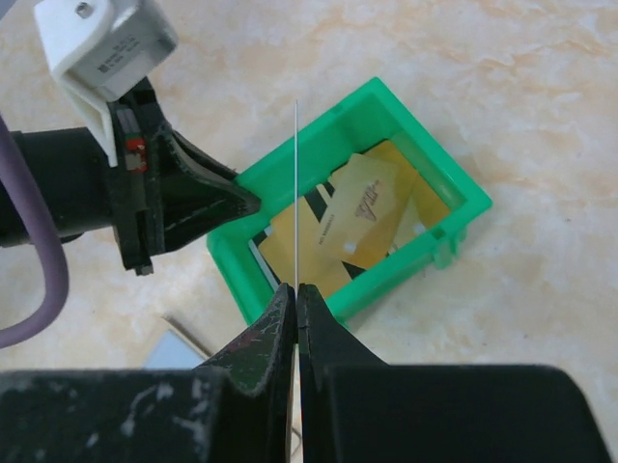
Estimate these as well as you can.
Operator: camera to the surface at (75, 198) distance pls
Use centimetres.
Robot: It's 20.8 cm away.
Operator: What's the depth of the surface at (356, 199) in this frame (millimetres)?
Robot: 313 mm from the camera.
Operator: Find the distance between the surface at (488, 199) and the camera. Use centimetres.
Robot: Approximately 23.8 cm.
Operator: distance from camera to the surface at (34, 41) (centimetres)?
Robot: It's roughly 49.0 cm from the lens.
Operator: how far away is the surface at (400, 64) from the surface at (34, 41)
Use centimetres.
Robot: My estimate is 43.1 cm.
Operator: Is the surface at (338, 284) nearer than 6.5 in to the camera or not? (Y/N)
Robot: N
